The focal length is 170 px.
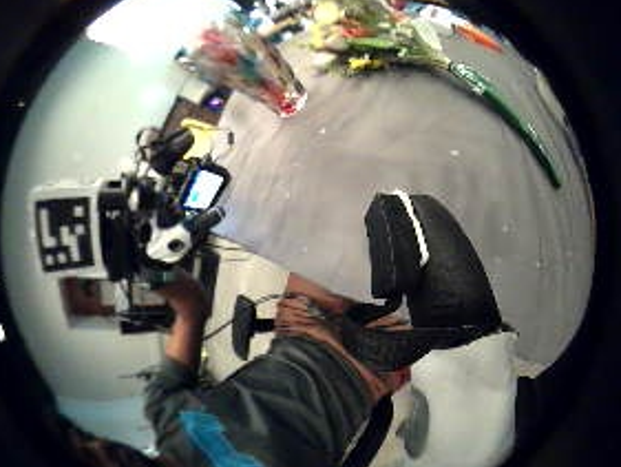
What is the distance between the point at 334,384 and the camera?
0.292m

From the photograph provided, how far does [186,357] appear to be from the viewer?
0.959 ft

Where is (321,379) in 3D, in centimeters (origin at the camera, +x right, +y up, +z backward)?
(3.1, -31.9, -29.6)

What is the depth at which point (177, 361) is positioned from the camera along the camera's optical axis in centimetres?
27.2

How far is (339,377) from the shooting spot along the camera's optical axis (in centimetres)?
31.0

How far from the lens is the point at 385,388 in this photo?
0.298 metres

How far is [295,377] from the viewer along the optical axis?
289 millimetres

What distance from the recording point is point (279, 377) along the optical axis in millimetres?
286

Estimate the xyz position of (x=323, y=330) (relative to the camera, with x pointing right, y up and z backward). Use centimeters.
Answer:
(3.9, -25.2, -40.2)

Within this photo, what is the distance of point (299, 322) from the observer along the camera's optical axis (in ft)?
1.464

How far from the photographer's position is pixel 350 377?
316 mm
